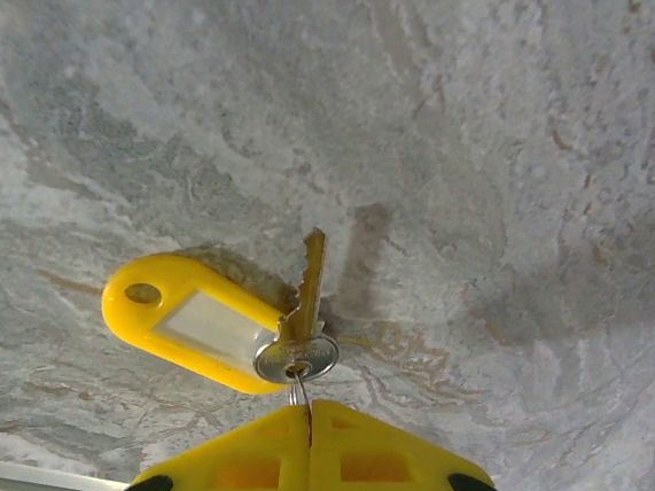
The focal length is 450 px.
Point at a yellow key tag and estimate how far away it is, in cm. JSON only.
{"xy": [166, 304], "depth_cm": 8.1}
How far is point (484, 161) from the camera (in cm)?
7.5
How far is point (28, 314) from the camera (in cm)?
7.9
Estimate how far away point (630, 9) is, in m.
0.062
